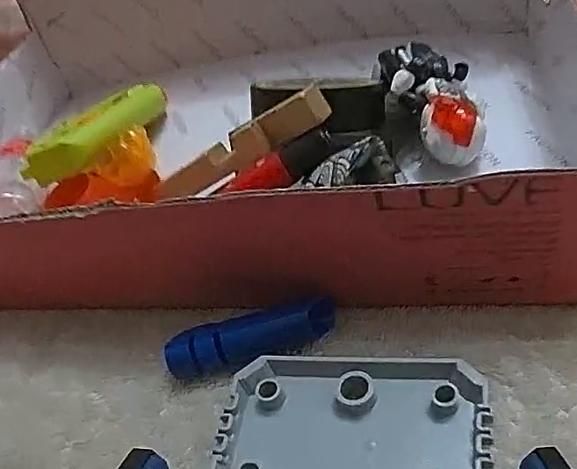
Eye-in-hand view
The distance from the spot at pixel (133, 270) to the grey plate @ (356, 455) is 0.088 m.
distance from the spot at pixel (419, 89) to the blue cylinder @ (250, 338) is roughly 0.108 m
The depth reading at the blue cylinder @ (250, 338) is 0.148 m.
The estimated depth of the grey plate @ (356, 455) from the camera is 0.122 m.
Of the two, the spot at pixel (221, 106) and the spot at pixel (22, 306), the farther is the spot at pixel (221, 106).
